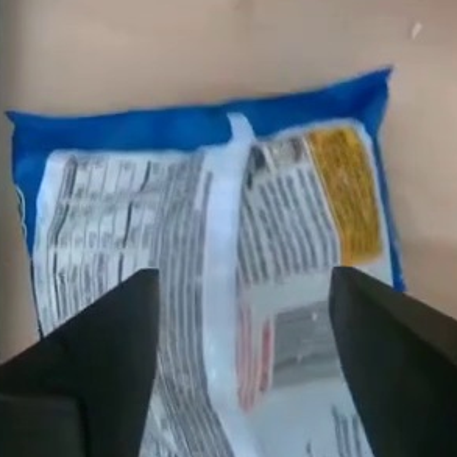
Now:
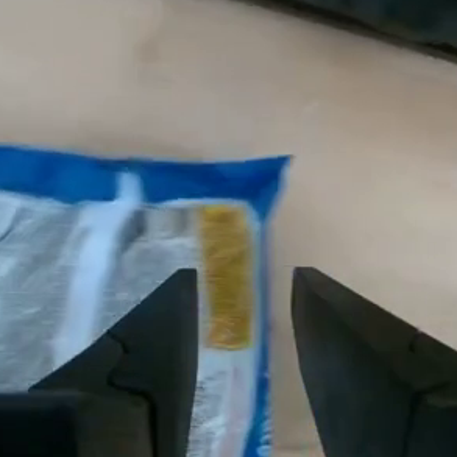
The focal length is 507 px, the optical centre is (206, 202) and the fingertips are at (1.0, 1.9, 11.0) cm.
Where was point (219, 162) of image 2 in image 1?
[321, 88]
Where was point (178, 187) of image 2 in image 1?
[286, 118]
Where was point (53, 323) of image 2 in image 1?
[199, 261]
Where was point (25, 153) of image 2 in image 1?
[142, 114]
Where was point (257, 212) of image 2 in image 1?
[366, 127]
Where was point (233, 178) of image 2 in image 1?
[337, 100]
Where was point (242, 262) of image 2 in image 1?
[361, 177]
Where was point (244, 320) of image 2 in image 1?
[373, 230]
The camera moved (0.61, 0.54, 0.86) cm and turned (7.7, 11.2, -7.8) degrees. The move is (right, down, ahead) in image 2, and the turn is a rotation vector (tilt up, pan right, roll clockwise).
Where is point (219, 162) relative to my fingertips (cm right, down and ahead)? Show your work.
In image 1: (321, 88)
Lens distortion: small
Corrected for the turn = (321, 88) rotated by (-7.7, -11.2, 7.8) degrees = (228, 169)
Parallax in x = 228 - 219 = 9 px, too small to triangulate
Estimated depth: about 14.1 cm
Right of the camera = (x - centre x) * depth / focal length = (219 - 206) * 14.1 / 507 = 0.4 cm
Down from the camera = (y - centre y) * depth / focal length = (162 - 202) * 14.1 / 507 = -1.1 cm
Offset = (right, down, depth) - fingertips = (0.4, -1.1, 14.1) - (1.0, 1.9, 11.0) = (-0.6, -3.0, 3.1) cm
Would closing now pinch that exact spot? no
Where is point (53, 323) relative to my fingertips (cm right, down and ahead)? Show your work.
In image 1: (199, 261)
Lens distortion: small
Corrected for the turn = (199, 261) rotated by (-7.7, -11.2, 7.8) degrees = (84, 325)
Parallax in x = 84 - 53 = 31 px
Pixels from centre = 84 - 206 = -122 px
Depth = (focal length * move right - pixels from centre * move ahead) / parallax = (507 * 0.61 - (-122) * 0.86) / 31 = (309.27 - (-104.92)) / 31 = 414.19 / 31 = 13.4 cm
Right of the camera = (x - centre x) * depth / focal length = (53 - 206) * 13.4 / 507 = -4.0 cm
Down from the camera = (y - centre y) * depth / focal length = (323 - 202) * 13.4 / 507 = 3.2 cm
Offset = (right, down, depth) - fingertips = (-4.0, 3.2, 13.4) - (1.0, 1.9, 11.0) = (-5.0, 1.3, 2.4) cm
Would closing now pinch that exact spot? no
